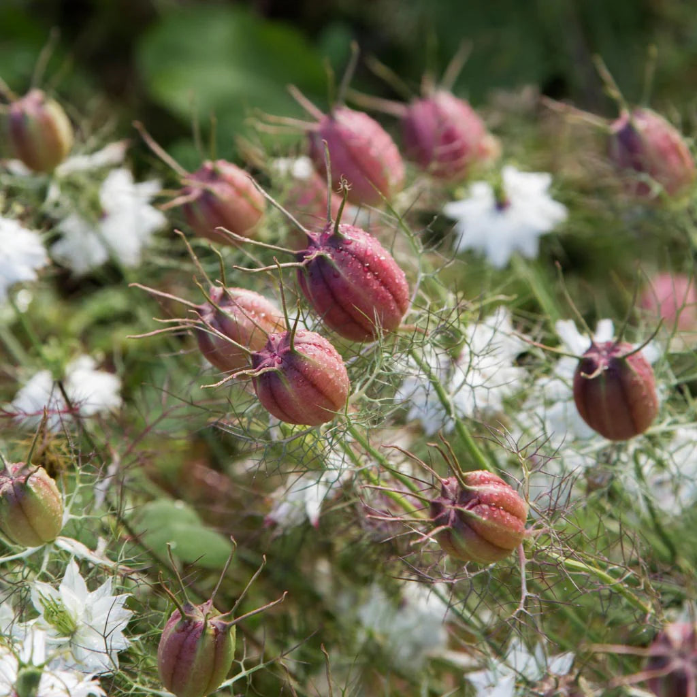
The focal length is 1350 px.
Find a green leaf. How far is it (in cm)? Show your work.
Pixel: (227, 65)
Edges: (137, 58), (322, 73)
Size in the image = √((322 - 137)² + (73 - 58)²) = 186 px
Physical size ≈ 7.9 cm
Depth = focal length · physical size / size in the image = 1350 · 7.9 / 186 = 57.3 cm
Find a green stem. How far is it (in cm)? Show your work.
Pixel: (452, 414)
Edges: (413, 348), (489, 471)
Size in the image = √((489 - 413)² + (471 - 348)²) = 145 px
Physical size ≈ 3.1 cm
Depth = focal length · physical size / size in the image = 1350 · 3.1 / 145 = 28.9 cm
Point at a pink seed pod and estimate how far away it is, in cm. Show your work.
Pixel: (353, 282)
Edges: (312, 233), (391, 331)
Size in the image = √((391 - 312)² + (331 - 233)²) = 126 px
Physical size ≈ 2.6 cm
Depth = focal length · physical size / size in the image = 1350 · 2.6 / 126 = 27.9 cm
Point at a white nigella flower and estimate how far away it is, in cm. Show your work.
Pixel: (467, 375)
Edges: (408, 418), (518, 337)
Size in the image = √((518 - 408)² + (418 - 337)²) = 137 px
Physical size ≈ 3.3 cm
Depth = focal length · physical size / size in the image = 1350 · 3.3 / 137 = 32.5 cm
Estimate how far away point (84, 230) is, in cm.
40.0
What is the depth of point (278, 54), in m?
0.576
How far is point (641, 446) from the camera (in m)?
0.329
